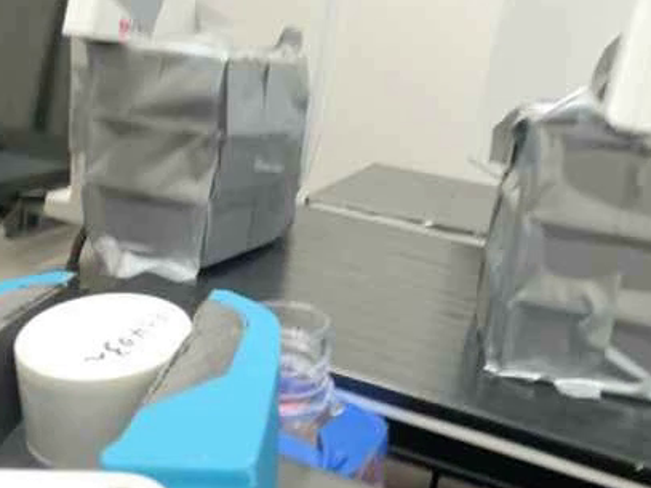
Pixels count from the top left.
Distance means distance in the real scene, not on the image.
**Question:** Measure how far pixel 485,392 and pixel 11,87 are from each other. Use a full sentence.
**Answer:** Going straight from pixel 485,392 to pixel 11,87 covers 115.0 centimetres.

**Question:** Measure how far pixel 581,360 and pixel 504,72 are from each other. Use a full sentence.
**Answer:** Going straight from pixel 581,360 to pixel 504,72 covers 35.7 centimetres.

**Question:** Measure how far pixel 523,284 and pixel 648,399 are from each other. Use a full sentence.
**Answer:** Going straight from pixel 523,284 to pixel 648,399 covers 7.3 centimetres.

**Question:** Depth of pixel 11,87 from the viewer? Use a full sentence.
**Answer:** In this image, the depth of pixel 11,87 is roughly 121.3 centimetres.

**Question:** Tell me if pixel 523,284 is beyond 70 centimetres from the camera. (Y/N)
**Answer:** N

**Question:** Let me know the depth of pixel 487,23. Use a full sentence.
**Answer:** The z-distance from the camera to pixel 487,23 is 104.7 centimetres.

